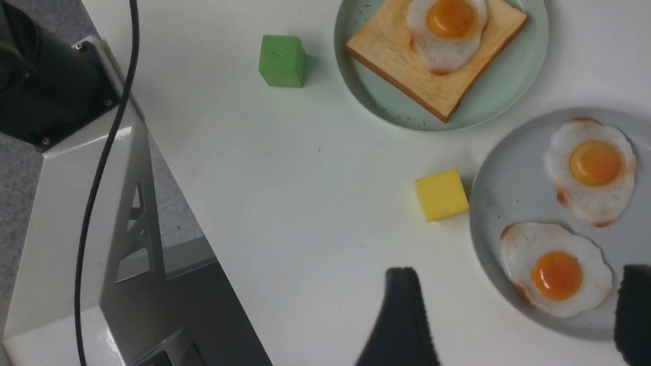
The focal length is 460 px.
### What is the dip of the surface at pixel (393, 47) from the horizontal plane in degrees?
3

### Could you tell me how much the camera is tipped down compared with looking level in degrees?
75

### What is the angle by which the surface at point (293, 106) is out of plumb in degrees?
90

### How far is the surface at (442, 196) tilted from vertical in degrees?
89

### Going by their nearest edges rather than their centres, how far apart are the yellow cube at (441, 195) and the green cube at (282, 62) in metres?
0.143

